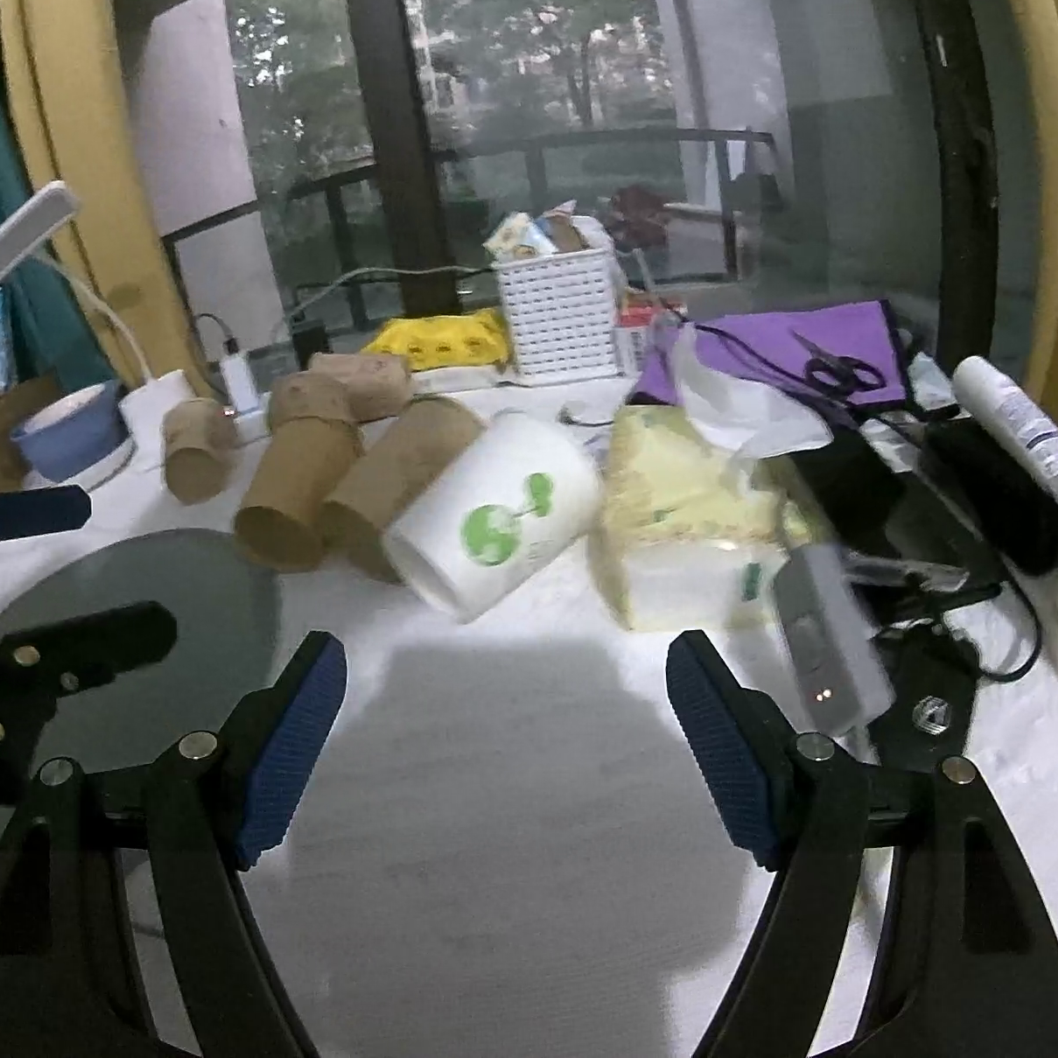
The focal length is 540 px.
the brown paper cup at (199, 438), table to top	6 centimetres
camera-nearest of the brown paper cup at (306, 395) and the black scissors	the black scissors
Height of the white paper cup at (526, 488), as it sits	6 centimetres
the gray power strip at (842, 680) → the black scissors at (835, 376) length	27 centimetres
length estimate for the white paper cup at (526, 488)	10 centimetres
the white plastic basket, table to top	10 centimetres
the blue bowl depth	46 centimetres
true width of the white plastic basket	9 centimetres
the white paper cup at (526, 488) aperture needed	6 centimetres
